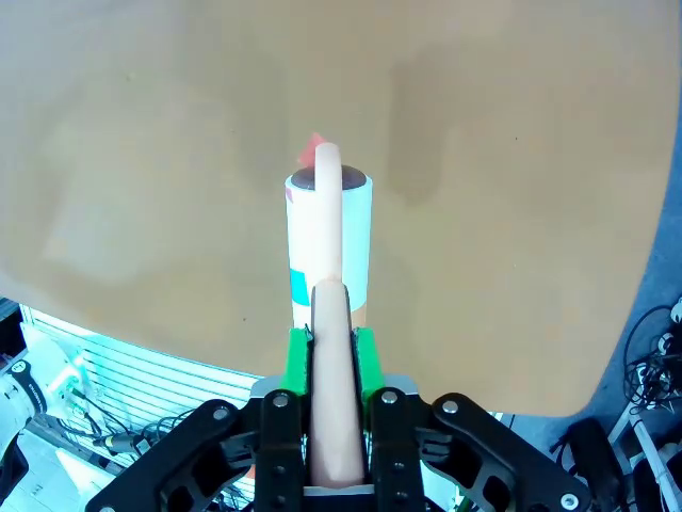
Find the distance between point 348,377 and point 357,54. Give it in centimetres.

About 31.5cm.

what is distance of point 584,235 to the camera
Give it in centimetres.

It's roughly 35.2cm from the lens.

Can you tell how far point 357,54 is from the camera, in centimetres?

Estimated at 33.3cm.

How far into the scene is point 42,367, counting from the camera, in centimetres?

Approximately 62.5cm.

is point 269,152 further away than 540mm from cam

no

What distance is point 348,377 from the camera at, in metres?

It's roughly 0.127m from the lens.

